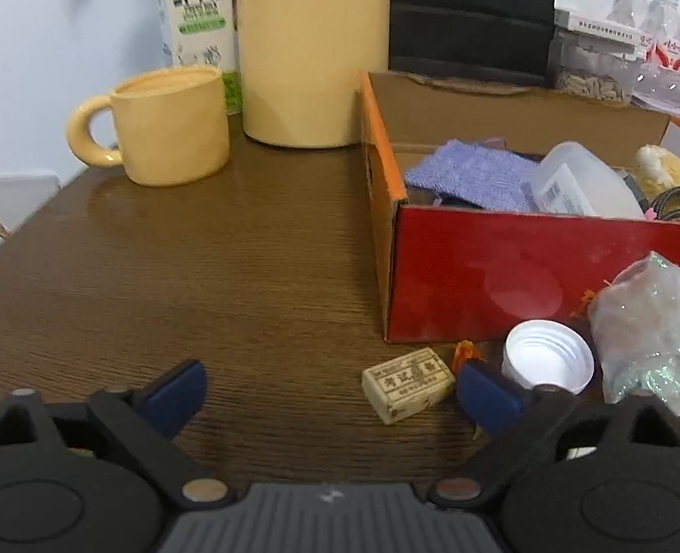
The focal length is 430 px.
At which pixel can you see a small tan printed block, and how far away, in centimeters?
(408, 385), 15.9 centimeters

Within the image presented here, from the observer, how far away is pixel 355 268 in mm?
235

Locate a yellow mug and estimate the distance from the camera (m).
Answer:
[168,131], 0.289 m

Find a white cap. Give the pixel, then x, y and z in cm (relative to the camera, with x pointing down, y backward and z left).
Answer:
(548, 354), at (3.3, -16.3, -8.6)

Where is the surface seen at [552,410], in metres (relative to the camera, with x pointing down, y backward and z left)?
(0.030, -0.086, -0.047)

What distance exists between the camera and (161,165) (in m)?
0.304

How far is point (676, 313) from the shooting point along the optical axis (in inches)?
4.76

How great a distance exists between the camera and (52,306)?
20.5cm

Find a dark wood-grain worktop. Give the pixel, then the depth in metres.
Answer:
(220, 247), 0.250 metres

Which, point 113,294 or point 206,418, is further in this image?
point 113,294

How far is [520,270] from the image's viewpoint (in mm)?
160

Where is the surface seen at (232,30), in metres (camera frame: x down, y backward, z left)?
(-0.263, -0.401, 0.115)

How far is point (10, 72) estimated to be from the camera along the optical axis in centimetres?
57.5

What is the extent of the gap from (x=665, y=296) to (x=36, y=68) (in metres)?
0.889

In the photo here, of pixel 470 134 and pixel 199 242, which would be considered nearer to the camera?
pixel 199 242

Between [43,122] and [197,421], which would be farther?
[43,122]

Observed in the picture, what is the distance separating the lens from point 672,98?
451 millimetres

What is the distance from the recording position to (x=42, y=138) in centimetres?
66.0

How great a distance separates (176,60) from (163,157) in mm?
171

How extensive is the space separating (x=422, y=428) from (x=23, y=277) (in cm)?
25.0

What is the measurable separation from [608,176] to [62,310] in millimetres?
309
